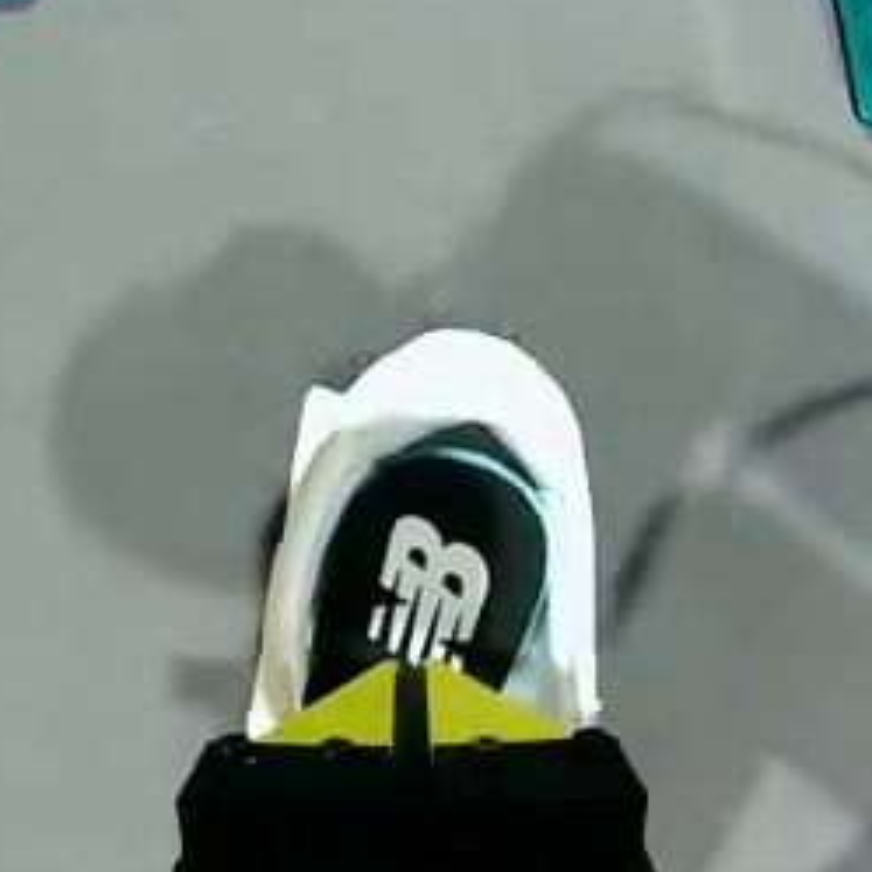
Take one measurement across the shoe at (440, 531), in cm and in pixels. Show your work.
Physical size: about 7.7 cm
Endpoints: (280, 535), (589, 528)
Size in pixels = sqrt((589 - 280)^2 + (535 - 528)^2) = 309 px
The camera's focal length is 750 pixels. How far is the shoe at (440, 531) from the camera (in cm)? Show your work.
Distance = focal length * physical size / size in pixels = 750 * 7.7 / 309 = 18.7 cm
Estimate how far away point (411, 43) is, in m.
0.28
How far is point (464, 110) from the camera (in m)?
0.28
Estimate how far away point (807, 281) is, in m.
0.29
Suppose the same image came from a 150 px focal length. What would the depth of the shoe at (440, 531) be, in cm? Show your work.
Distance = focal length * physical size / size in pixels = 150 * 7.7 / 309 = 3.7 cm
